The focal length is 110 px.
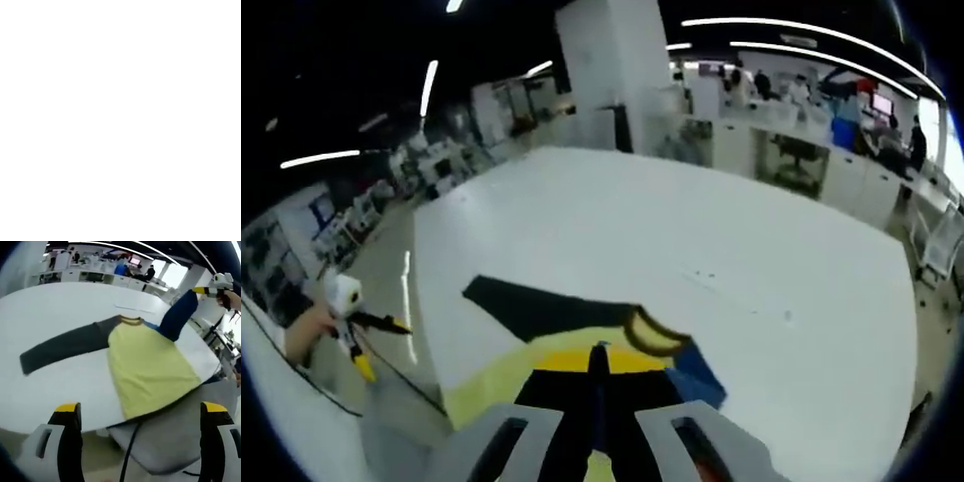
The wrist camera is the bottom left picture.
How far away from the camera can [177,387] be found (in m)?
0.319

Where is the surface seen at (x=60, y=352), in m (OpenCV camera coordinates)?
(-0.187, -0.025, 0.289)

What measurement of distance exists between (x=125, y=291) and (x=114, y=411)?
1.070 metres

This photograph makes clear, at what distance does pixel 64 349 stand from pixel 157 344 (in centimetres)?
36.7

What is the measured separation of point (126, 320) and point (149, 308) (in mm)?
386

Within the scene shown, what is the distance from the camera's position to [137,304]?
714 mm

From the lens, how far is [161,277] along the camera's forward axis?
177.38 inches

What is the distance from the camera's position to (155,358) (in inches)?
15.07

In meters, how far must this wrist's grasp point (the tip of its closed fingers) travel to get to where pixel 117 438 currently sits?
0.140

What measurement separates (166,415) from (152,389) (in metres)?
0.090

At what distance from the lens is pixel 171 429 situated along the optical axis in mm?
224

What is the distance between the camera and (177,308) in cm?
36.0

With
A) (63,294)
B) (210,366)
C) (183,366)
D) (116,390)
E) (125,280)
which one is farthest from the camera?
(125,280)

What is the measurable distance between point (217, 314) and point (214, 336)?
3289 millimetres

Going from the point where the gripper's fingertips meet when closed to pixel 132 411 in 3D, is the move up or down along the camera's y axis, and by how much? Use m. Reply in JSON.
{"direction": "down", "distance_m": 0.075}

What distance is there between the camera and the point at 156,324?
583mm

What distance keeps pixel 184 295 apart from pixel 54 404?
0.545 meters

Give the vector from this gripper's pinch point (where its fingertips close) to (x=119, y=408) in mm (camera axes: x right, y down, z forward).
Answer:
(-27, 64, 117)

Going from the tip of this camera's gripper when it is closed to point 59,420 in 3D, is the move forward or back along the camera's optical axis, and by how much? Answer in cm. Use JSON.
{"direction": "back", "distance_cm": 5.2}

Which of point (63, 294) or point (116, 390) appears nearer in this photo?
point (116, 390)

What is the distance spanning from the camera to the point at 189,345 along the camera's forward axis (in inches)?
21.63

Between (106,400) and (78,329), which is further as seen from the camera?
(78,329)

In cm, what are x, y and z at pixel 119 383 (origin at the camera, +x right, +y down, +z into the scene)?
(-0.3, 5.8, 28.0)

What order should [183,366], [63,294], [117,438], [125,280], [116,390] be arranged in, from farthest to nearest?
[125,280], [63,294], [183,366], [116,390], [117,438]

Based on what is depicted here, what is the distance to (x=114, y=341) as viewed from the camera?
0.374 metres

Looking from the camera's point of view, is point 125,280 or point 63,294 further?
point 125,280

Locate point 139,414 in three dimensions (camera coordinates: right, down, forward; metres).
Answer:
(0.041, 0.130, 0.236)
